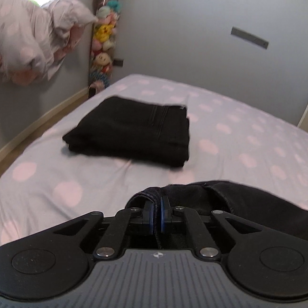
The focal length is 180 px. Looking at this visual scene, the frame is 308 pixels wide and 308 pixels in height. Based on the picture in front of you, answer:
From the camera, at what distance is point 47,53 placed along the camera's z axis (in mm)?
772

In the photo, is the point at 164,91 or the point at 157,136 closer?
the point at 157,136

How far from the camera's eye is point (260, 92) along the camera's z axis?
153.1 centimetres

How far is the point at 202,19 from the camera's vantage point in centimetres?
128.0

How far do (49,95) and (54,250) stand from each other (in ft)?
5.062

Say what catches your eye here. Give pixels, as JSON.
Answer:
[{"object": "black garment", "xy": [247, 204]}]

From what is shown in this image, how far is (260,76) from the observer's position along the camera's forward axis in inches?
56.89

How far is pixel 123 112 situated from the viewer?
47.2cm

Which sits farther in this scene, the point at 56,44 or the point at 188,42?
the point at 188,42

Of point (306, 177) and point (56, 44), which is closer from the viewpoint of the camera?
point (306, 177)

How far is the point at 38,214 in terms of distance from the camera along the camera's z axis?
0.274 metres

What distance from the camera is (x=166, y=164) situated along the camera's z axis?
0.436m

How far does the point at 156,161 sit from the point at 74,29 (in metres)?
1.263

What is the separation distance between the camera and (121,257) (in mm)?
57

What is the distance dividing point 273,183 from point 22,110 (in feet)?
4.896

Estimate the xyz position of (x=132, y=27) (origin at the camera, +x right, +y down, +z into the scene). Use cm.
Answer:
(-22.1, -129.1, 146.2)

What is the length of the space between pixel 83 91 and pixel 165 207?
75.18 inches

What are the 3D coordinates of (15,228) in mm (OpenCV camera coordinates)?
(-264, 139, 236)
